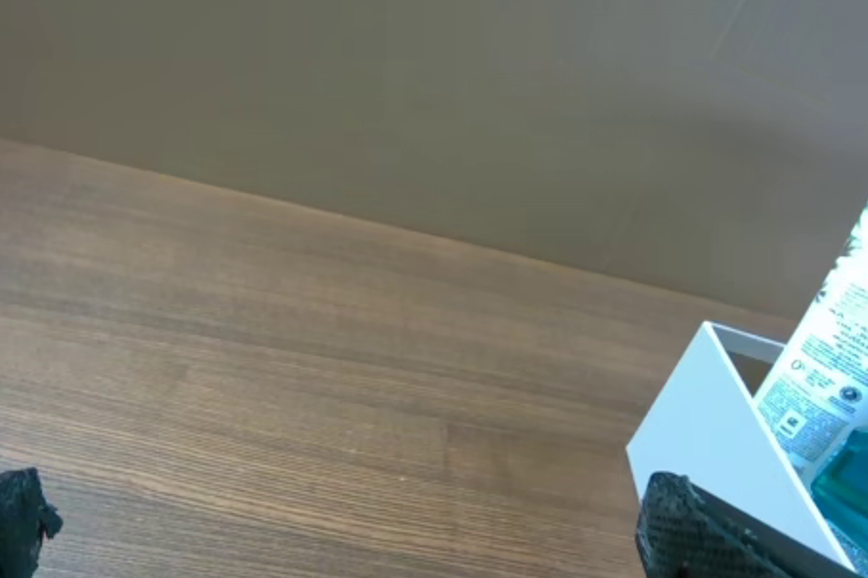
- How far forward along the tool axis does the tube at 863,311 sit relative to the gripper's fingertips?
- 18.9 cm
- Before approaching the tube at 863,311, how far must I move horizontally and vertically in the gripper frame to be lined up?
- Right 25.1 cm, then down 7.0 cm
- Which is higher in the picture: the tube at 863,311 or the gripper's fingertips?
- The tube at 863,311
